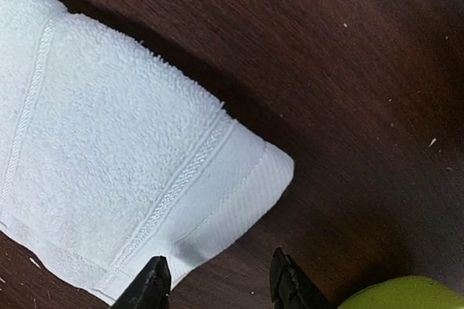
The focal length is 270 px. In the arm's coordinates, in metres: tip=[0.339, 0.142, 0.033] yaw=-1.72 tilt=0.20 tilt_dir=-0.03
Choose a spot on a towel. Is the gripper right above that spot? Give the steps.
Towel: pixel (102, 159)
Spot straight below the gripper: (222, 249)
Offset right in the image: about -0.047 m
Offset up in the image: about 0.042 m
Image right, in the arm's axes = (cos(yaw), sin(yaw)) = (cos(-1.72), sin(-1.72)) = (-0.149, -0.989)
Image up, in the arm's axes = (-sin(yaw), cos(yaw)) = (0.989, -0.149)
Move = offset right * image right + offset up * image up = -0.047 * (-0.149, -0.989) + 0.042 * (0.989, -0.149) = (0.049, 0.040) m
New position = tip + move = (0.339, 0.142) + (0.049, 0.040) = (0.388, 0.182) m
Distance to move = sqrt(0.049^2 + 0.040^2) = 0.063 m
Lined up (within 0.02 m)? 0.063 >= 0.02, so no
